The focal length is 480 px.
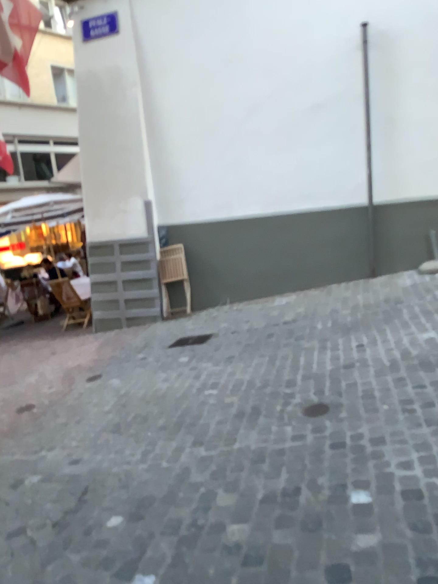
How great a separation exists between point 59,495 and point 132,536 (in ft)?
2.54

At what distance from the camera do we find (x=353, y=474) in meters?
2.32

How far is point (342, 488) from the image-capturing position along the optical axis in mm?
2236

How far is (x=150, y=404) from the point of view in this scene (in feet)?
12.7

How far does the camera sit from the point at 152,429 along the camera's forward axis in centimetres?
339

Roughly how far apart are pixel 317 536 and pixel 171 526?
69cm

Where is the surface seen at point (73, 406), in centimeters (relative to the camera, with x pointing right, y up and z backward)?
(-129, -107, -430)

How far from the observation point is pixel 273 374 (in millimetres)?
3895

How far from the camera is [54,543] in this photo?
232 centimetres

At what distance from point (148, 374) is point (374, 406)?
242cm

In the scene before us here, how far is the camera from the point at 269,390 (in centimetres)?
358

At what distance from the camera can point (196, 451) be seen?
9.55ft

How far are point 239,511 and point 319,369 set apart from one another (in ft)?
5.46

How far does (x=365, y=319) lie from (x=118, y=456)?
104 inches

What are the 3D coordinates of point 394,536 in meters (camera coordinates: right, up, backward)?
(0.68, -0.97, -1.87)

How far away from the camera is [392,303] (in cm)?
480

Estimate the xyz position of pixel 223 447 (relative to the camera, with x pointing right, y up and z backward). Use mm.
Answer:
(33, -968, -2889)
